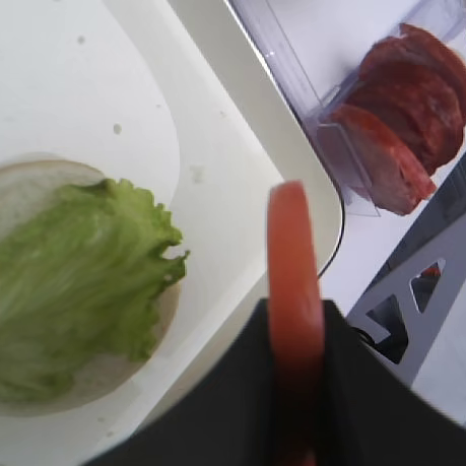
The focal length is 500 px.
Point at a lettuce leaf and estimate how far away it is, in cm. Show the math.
Pixel: (63, 293)
Edges: (77, 187), (77, 370)
Size in the image = 370 - 187 = 183 px
Actual size ≈ 6.1 cm
Depth = focal length · actual size / size in the image = 500 · 6.1 / 183 = 16.7 cm
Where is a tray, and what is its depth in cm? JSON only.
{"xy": [106, 85], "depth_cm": 18.8}
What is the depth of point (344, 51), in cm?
26.7
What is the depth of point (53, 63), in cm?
17.5
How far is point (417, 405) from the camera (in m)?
0.072
